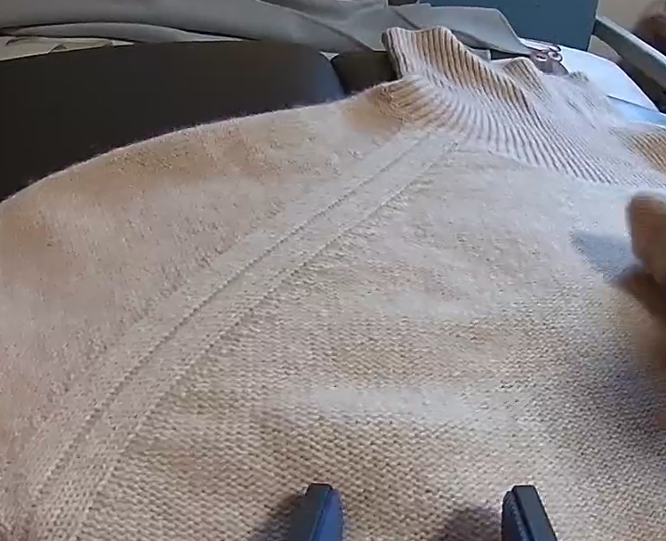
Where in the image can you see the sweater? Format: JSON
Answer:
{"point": [273, 302]}
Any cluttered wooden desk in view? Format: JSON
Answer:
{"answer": false}
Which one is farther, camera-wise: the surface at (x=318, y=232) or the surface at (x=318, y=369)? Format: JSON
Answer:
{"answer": "surface at (x=318, y=232)"}
